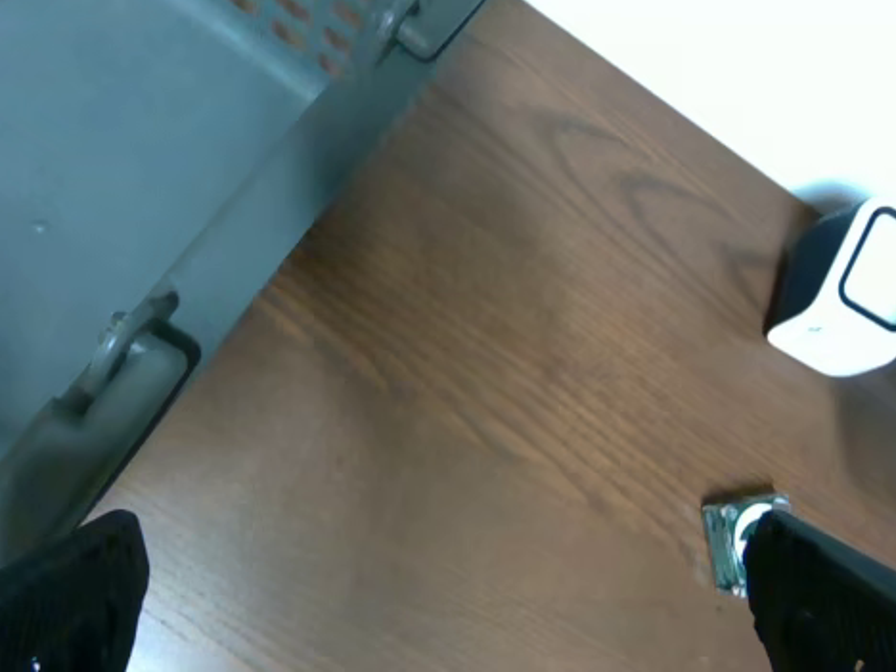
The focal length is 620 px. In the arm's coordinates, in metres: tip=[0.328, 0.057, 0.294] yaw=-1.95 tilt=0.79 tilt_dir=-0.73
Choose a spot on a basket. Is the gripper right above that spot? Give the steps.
Basket: pixel (54, 213)
Spot straight below the gripper: (273, 514)
Gap right in the image ~ -0.142 m
Gap up in the image ~ 0.173 m
Image right, in the arm's axes = (cos(yaw), sin(yaw)) = (cos(-1.95), sin(-1.95)) = (-0.370, -0.929)
Image up, in the arm's axes = (-sin(yaw), cos(yaw)) = (0.929, -0.370)
Move = gap right * image right + gap up * image up = -0.142 * (-0.370, -0.929) + 0.173 * (0.929, -0.370) = (0.213, 0.068) m
New position = tip + move = (0.328, 0.057) + (0.213, 0.068) = (0.541, 0.125) m
Length of the move = sqrt(0.213**2 + 0.068**2) = 0.224 m
Lined up (within 0.02 m)? 0.224 >= 0.02, so no
